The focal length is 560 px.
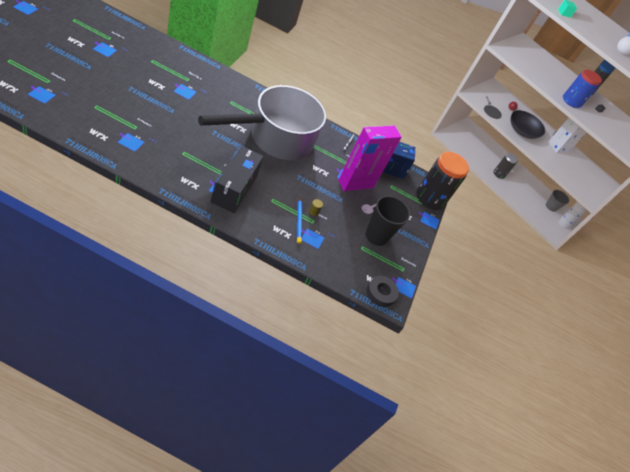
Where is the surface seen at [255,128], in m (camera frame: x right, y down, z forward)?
(-0.147, -0.265, 1.381)

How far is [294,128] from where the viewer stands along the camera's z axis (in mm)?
1469

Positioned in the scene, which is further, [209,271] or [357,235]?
[209,271]

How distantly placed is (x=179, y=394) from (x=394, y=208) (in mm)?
642

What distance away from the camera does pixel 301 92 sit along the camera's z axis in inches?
56.25

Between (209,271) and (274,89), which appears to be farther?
(209,271)

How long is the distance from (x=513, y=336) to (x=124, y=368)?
59.76 inches

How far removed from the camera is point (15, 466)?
1448 mm

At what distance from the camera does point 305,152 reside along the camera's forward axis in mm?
1402

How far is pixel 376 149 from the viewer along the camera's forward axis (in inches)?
50.79

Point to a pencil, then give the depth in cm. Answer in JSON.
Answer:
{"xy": [299, 222], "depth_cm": 127.4}

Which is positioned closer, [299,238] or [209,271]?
[299,238]

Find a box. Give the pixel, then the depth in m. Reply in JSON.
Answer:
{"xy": [236, 178], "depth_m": 1.214}

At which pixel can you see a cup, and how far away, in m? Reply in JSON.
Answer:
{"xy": [383, 227], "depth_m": 1.250}

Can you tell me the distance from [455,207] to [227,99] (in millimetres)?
1402

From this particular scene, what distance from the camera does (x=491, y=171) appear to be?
2.758 metres

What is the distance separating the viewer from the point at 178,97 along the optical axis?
1.416m

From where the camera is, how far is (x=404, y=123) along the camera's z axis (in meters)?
2.810

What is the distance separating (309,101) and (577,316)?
5.253ft

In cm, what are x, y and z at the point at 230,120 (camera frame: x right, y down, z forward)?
(-19.1, -26.0, 126.4)
